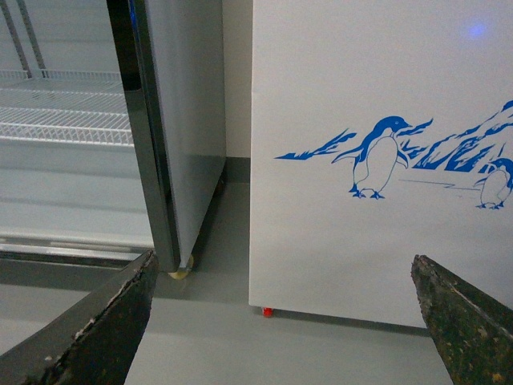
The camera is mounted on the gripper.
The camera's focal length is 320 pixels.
### I need to center on the penguin located at (498, 184). Shift left or right?
right

### Along the line the hand is pointing, how far ahead of the fingertips does the penguin located at (498, 184) lie?
approx. 28.8 cm

### Is the fridge located at (381, 104) leftward or rightward of the gripper?
right

### After going 10 cm forward, am I still short of the fridge located at (381, 104)?
yes

